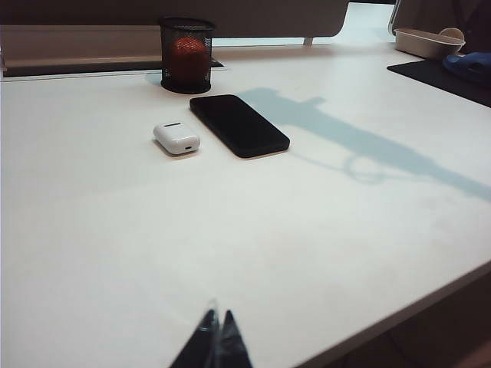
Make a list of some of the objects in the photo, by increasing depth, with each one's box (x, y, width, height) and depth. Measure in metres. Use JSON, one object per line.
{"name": "white earbud case", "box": [153, 122, 47, 33], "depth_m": 0.401}
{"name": "black smartphone", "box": [189, 95, 101, 63], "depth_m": 0.456}
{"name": "black mesh pen holder", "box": [159, 18, 56, 76], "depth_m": 0.531}
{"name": "red ball", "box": [167, 37, 43, 47], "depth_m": 0.543}
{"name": "blue object", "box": [443, 52, 48, 35], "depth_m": 0.790}
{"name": "black mat", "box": [387, 61, 104, 46], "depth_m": 0.838}
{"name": "beige bowl", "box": [395, 28, 70, 32], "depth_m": 0.943}

